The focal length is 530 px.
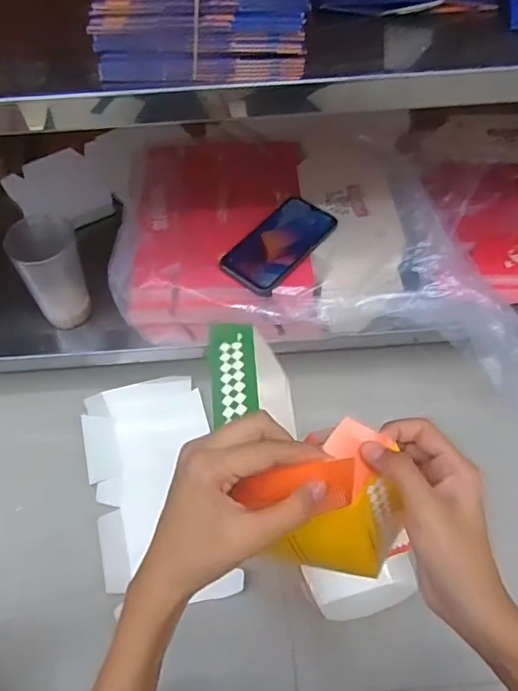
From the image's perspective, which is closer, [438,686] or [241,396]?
[241,396]

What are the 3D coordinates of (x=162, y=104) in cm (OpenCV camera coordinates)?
(-20.5, -51.2, 109.7)

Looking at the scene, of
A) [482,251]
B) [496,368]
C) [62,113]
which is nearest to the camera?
[496,368]

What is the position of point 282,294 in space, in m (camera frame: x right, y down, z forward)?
(0.029, -0.066, 0.680)

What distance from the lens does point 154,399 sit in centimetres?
82.3

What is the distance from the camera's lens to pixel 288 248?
2.306 feet

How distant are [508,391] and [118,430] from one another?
529 millimetres

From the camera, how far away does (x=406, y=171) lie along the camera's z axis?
0.76m

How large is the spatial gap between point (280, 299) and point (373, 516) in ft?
1.24

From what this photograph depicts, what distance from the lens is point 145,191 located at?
0.76m

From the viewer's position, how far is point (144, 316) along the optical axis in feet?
2.17

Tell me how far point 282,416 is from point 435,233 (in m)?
0.41

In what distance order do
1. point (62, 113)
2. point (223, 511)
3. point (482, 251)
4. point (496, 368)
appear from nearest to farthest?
1. point (223, 511)
2. point (496, 368)
3. point (482, 251)
4. point (62, 113)

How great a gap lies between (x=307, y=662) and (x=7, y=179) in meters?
0.83

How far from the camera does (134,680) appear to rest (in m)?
0.27

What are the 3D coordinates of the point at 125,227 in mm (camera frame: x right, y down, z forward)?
(-182, -161, 707)

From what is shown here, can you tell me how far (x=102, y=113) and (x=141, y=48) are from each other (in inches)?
31.64

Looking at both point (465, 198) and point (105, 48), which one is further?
point (465, 198)

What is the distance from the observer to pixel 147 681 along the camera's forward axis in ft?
0.93

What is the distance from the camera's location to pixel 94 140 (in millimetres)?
894

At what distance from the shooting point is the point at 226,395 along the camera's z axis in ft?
1.23

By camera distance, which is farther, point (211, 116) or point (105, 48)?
point (211, 116)

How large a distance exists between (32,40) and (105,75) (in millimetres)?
420
